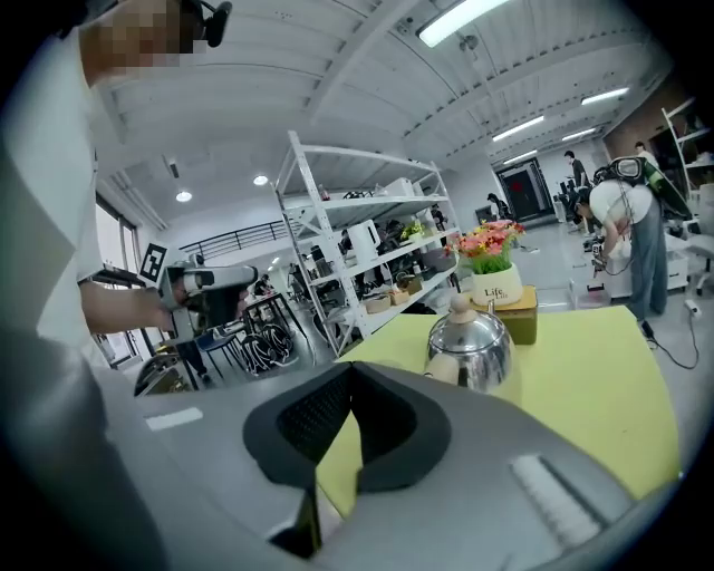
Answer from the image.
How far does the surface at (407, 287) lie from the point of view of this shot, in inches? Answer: Approximately 50.5 in
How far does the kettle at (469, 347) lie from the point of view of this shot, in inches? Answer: Approximately 6.2 in
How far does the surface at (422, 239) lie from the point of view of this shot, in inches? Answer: Approximately 58.3 in
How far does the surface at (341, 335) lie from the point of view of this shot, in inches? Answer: Approximately 62.6 in
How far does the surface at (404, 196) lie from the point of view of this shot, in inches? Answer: Approximately 55.0 in
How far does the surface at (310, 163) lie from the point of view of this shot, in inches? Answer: Approximately 43.4 in
